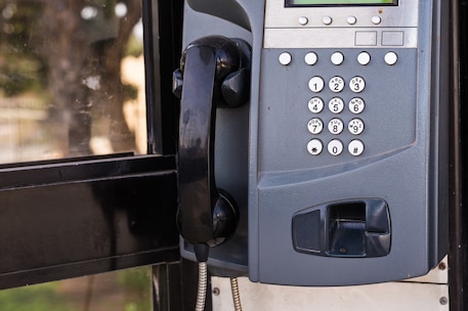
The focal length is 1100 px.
check: width of the keypad < 3 cm? (Y/N)
N
Before I go further, how long is the white round button row at [338, 58]? In cm, please. Answer in a sentence.
The longest measurement of the white round button row at [338, 58] is around 13 cm.
What's the camera depth reading for the keypad? In cm, please. Answer in a sentence.
From where the picture was taken, the keypad is about 117 cm away.
Measure longest side of the black telephone handset. In cm, please. Answer in a sentence.
Taking its longest dimension, the black telephone handset measures about 24 cm.
